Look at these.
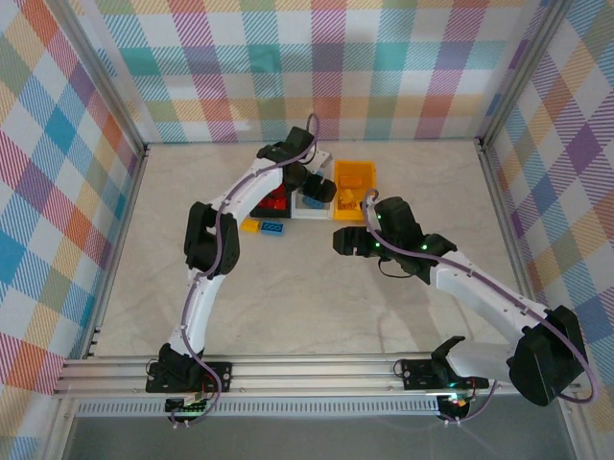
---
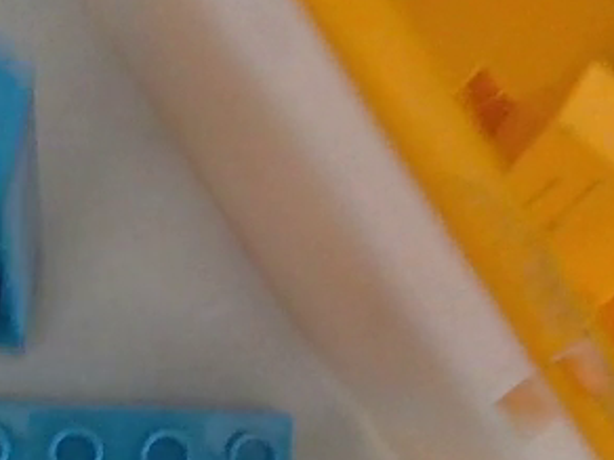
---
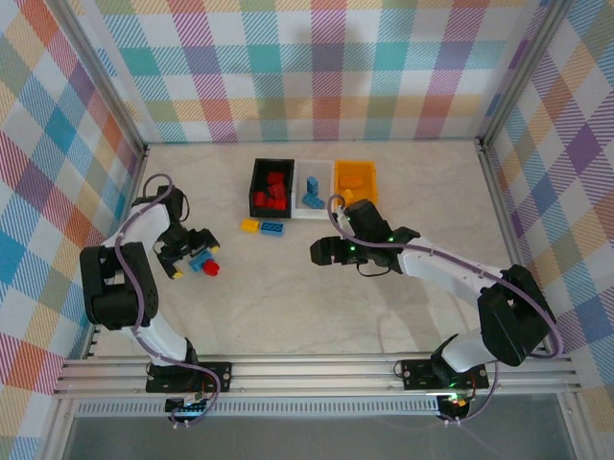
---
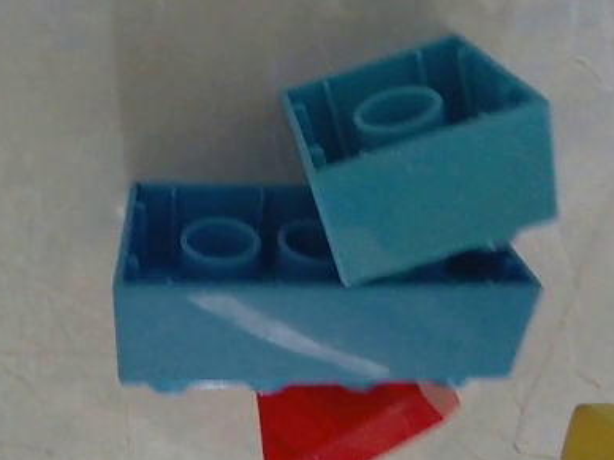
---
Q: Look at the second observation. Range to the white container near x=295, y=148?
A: 0.109 meters.
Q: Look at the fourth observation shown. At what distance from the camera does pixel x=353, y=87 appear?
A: 0.104 meters.
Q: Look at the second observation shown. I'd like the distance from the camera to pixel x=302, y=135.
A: 0.107 meters.
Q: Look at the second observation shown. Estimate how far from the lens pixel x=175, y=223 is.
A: 0.179 meters.
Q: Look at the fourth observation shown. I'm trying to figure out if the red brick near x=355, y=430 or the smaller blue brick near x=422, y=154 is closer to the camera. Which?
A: The smaller blue brick.
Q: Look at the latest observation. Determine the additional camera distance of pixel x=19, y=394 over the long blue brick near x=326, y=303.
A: 0.043 meters.
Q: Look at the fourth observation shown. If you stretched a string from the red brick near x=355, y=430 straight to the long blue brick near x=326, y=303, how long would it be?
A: 0.029 meters.
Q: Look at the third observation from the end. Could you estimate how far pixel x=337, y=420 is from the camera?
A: 0.180 meters.
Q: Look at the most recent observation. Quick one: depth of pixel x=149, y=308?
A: 0.087 meters.
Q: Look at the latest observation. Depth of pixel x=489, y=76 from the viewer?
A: 0.089 meters.
